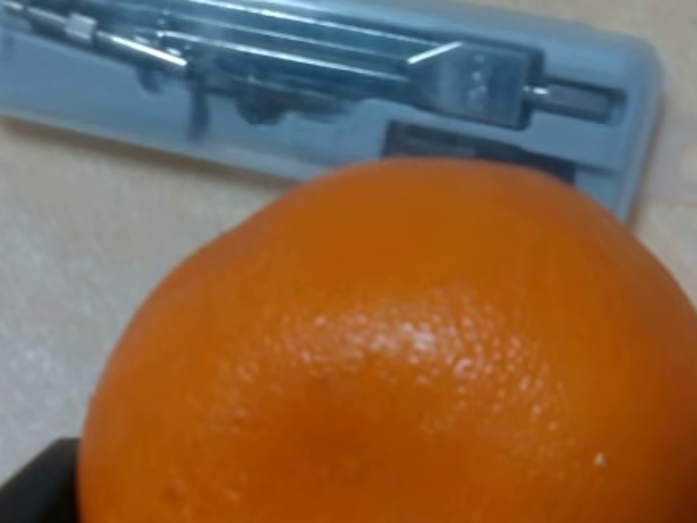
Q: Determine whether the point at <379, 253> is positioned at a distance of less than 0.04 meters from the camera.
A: No.
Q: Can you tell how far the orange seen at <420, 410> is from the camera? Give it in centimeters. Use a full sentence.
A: Measured from the camera, the orange seen at <420, 410> is 7.9 centimeters away.
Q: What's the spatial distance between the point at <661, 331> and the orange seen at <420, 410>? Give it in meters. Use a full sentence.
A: A string stretched from the point at <661, 331> to the orange seen at <420, 410> would measure 0.022 meters.
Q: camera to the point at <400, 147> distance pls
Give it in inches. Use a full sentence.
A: Looking through the camera, the point at <400, 147> is about 6.6 inches away.
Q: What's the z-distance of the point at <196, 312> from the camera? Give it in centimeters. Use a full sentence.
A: From the lens, the point at <196, 312> is about 8.6 centimeters away.
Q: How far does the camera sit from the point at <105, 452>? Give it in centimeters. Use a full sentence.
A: The depth of the point at <105, 452> is 8.8 centimeters.
